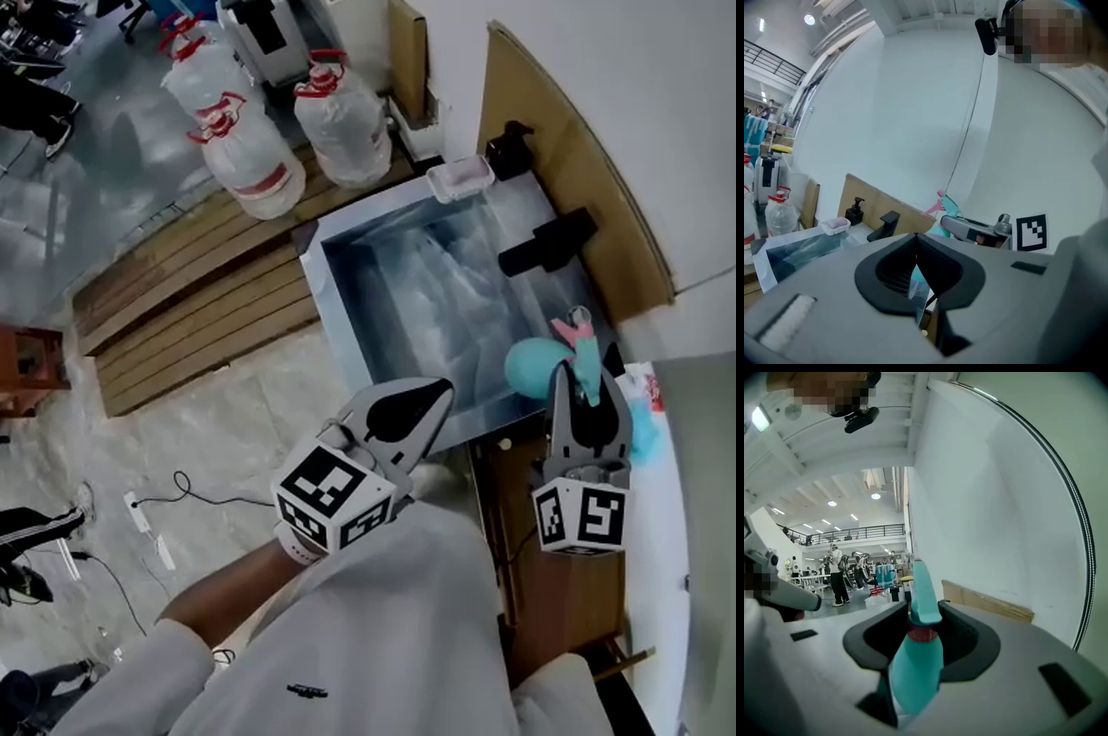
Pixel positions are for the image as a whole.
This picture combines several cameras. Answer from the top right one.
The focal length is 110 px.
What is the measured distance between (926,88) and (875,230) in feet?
2.521

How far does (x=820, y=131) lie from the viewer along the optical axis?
0.712 metres

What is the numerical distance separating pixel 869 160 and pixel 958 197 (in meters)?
0.516

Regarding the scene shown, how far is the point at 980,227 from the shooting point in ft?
0.583

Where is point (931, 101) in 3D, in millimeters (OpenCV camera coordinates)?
(38, -433, 505)

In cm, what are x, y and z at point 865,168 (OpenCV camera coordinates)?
(-35.2, -7.8, 56.8)

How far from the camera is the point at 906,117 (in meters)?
0.529

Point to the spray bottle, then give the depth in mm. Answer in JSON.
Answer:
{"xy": [951, 205], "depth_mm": 226}

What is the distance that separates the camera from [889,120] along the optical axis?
1.804 feet

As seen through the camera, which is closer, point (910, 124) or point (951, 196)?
point (951, 196)

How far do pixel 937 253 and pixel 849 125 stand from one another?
91.8 cm

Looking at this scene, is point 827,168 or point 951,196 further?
point 827,168

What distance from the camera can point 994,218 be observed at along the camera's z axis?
0.585 meters

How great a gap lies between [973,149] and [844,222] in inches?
26.42

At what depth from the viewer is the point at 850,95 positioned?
64.3 cm

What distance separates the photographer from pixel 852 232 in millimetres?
395

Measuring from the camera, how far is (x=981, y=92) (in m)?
0.443
